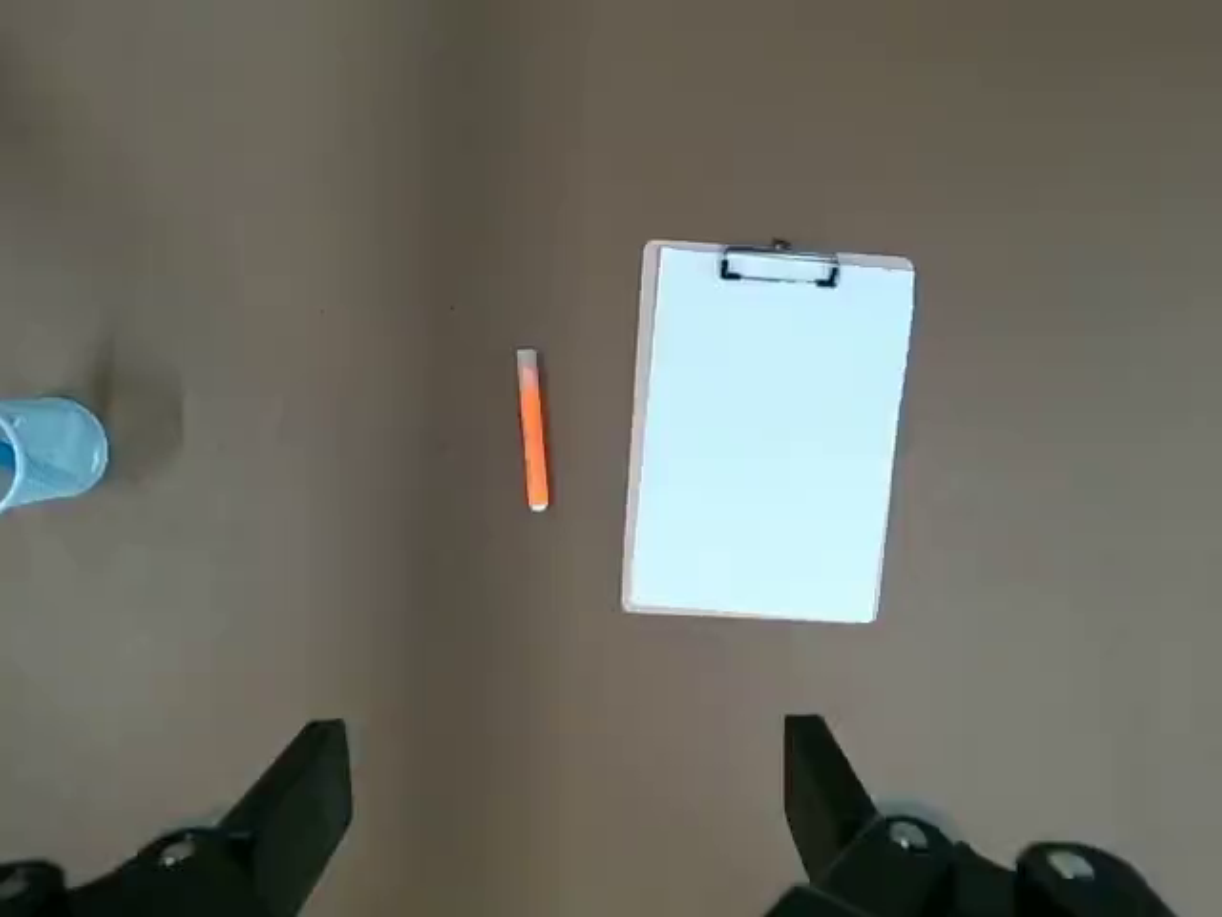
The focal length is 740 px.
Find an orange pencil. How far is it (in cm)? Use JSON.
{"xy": [527, 358], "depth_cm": 60.4}
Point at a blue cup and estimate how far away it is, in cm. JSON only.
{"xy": [52, 444], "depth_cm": 52.3}
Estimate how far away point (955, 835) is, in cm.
66.4
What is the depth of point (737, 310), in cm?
60.3
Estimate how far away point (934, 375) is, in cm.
61.7
